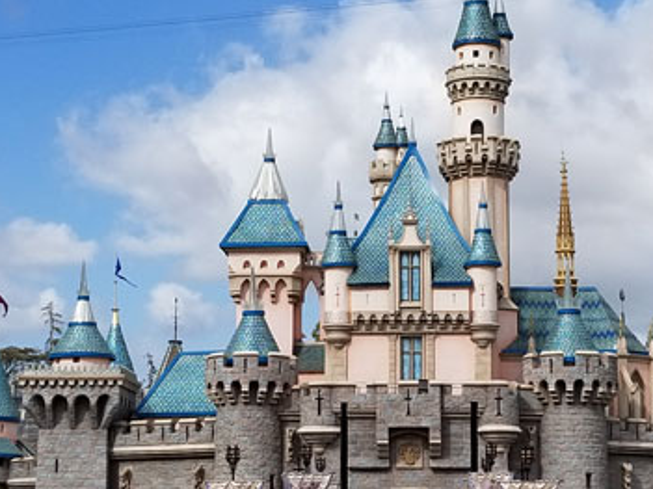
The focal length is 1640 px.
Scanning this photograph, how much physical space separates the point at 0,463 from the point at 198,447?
7625 mm

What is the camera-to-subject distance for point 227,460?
42.8 m

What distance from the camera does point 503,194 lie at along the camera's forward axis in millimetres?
49156

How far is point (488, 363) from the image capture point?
44830 mm

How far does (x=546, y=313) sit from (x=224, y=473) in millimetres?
11326

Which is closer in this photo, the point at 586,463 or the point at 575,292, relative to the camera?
the point at 586,463

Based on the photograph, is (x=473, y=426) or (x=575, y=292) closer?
(x=473, y=426)

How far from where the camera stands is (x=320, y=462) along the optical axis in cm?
4230

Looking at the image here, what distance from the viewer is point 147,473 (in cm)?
4498

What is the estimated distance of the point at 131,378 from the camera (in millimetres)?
46726

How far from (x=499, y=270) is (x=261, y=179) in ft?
25.6

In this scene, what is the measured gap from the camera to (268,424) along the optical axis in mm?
43119

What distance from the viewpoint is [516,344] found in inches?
1832

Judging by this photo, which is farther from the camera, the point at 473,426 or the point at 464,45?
the point at 464,45

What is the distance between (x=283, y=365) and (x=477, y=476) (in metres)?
6.18

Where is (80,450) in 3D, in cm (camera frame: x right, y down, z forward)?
(-676, 569, 4521)

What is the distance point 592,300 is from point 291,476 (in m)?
14.4

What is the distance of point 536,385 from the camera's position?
1682 inches

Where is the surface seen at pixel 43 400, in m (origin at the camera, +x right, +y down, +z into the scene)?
(-7.82, 4.33, 45.51)

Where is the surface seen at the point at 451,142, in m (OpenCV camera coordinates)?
(3.75, -3.07, 49.19)

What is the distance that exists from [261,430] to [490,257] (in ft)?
26.0
